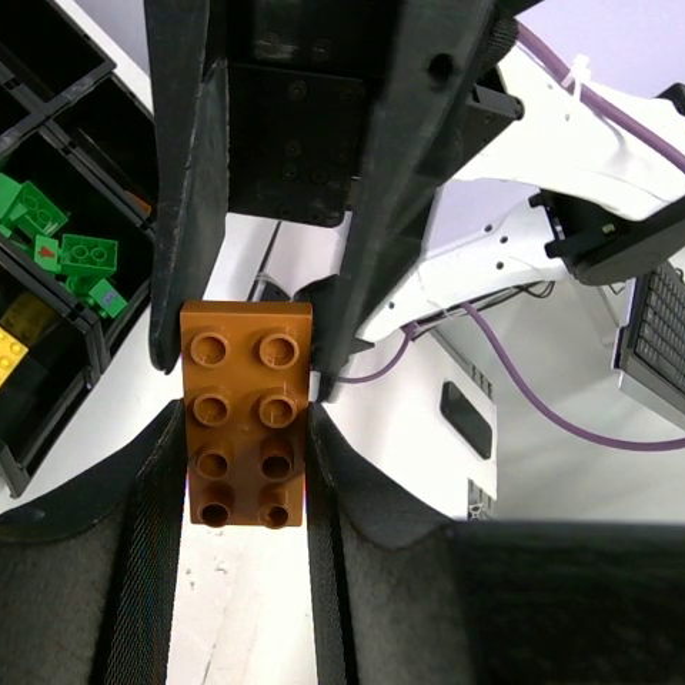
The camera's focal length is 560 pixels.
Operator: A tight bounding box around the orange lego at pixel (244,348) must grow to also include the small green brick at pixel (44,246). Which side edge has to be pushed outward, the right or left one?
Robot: Left
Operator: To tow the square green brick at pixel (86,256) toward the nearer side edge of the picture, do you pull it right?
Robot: No
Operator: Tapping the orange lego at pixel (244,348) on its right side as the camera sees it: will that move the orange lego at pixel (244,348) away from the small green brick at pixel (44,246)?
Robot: No
